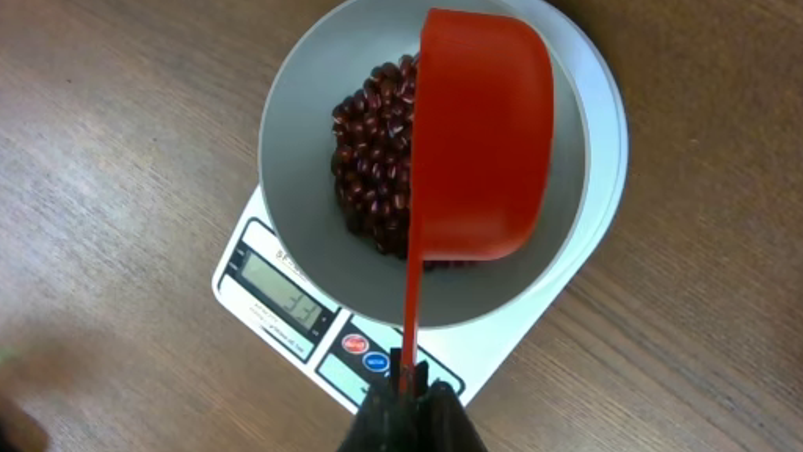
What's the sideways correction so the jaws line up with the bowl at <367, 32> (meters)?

left 0.021 m

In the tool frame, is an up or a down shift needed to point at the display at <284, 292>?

down

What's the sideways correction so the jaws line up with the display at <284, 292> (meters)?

left 0.074 m

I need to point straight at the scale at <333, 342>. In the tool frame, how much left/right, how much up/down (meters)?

left 0.048 m, down 0.101 m

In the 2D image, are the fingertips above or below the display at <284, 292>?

below

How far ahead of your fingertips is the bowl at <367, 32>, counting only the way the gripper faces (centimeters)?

13.0 cm

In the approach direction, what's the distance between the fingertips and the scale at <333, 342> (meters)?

0.147 m

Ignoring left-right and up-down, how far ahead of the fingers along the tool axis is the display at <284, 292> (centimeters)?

16.1 cm

